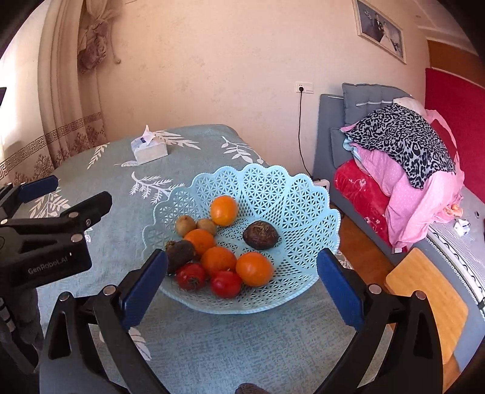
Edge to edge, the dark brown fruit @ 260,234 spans 37 millimetres.
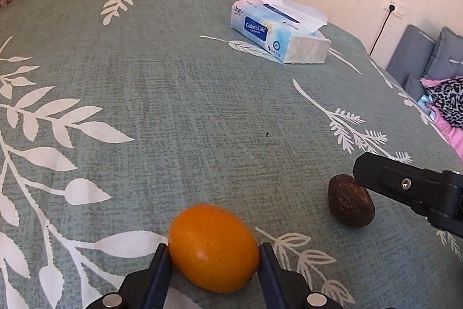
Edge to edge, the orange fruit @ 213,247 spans 42 millimetres.
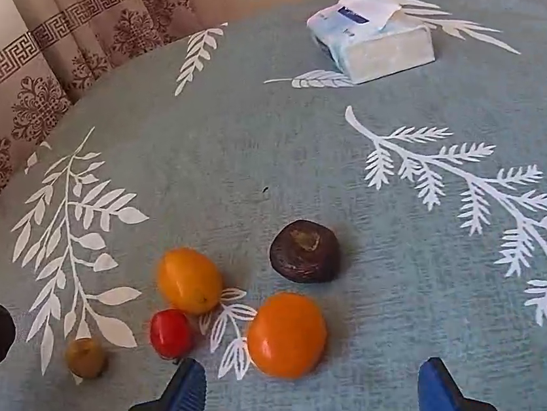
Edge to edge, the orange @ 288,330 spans 36 millimetres.
